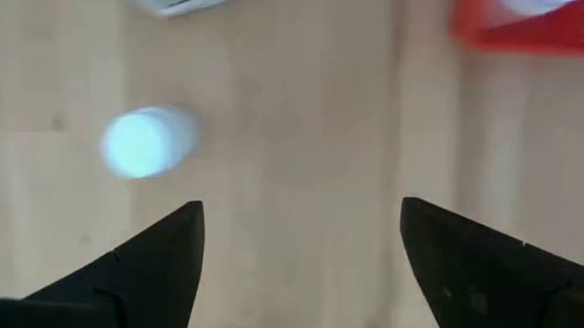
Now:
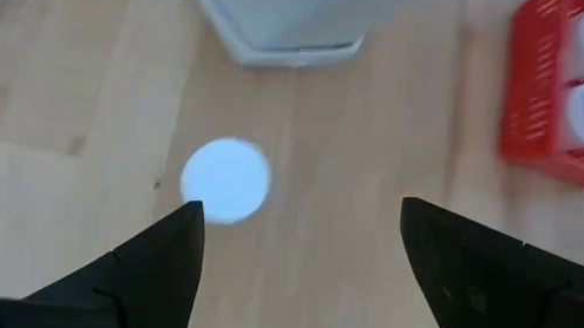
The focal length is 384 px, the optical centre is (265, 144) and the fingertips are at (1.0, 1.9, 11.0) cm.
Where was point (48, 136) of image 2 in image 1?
[37, 120]
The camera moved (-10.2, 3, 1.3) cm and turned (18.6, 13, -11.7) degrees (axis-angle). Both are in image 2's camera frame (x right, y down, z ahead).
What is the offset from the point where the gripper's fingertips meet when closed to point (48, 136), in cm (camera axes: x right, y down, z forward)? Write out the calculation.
In image 1: (37, 120)
Lens distortion: small
Corrected for the turn = (37, 120) rotated by (-18.6, -13, 11.7) degrees = (-108, 188)
Parallax in x = -108 - 48 = -156 px
Pixels from centre = -108 - 265 = -373 px
Depth = (focal length * move right - pixels from centre * move ahead) / parallax = (384 * (-10.2) - (-373) * 1.3) / (-156) = (-3916.8 - (-484.9)) / (-156) = -3431.9 / (-156) = 22.0 cm
Right of the camera = (x - centre x) * depth / focal length = (48 - 265) * 22.0 / 384 = -12.4 cm
Down from the camera = (y - centre y) * depth / focal length = (136 - 144) * 22.0 / 384 = -0.5 cm
Offset = (right, down, depth) - fingertips = (-12.4, -0.5, 22.0) - (1.0, 1.9, 11.0) = (-13.4, -2.4, 11.0) cm
Between the fingers? no
